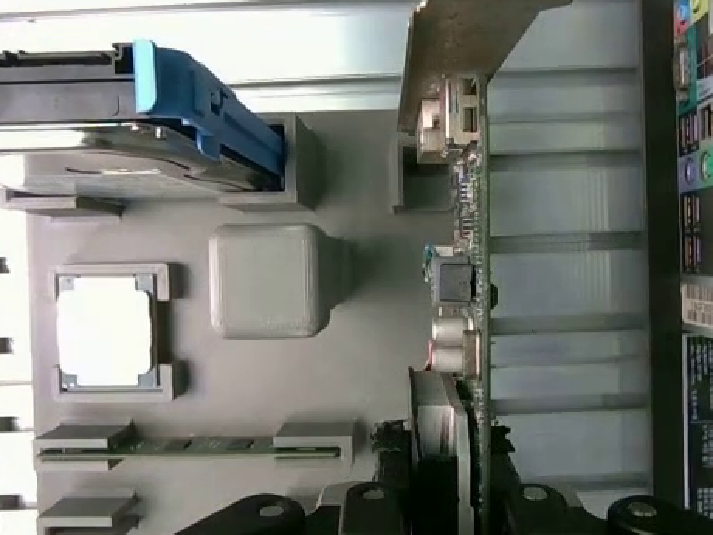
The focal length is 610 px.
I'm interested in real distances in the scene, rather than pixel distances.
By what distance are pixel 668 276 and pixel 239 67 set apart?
8.90 inches

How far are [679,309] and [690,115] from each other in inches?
3.40

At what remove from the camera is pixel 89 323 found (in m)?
0.289

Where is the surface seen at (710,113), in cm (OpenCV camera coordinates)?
(14.4, -6.3, 23.6)

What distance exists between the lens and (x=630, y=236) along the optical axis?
0.926 feet

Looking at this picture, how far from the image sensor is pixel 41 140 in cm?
15.4

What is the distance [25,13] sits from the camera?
1.032 feet

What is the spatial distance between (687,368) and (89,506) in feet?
0.938

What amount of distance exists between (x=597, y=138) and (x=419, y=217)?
93 mm

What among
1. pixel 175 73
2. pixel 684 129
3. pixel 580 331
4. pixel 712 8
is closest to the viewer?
pixel 175 73

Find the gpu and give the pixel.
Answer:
[468, 227]

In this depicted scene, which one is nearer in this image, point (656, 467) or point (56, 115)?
point (56, 115)

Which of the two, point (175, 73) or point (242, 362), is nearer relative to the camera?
point (175, 73)

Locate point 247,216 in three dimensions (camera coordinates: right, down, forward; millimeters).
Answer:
(-52, -24, 296)

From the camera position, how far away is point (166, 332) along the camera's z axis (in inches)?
11.83

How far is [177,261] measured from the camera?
0.984 ft

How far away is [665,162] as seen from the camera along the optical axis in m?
0.265

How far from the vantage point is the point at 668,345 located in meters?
0.268
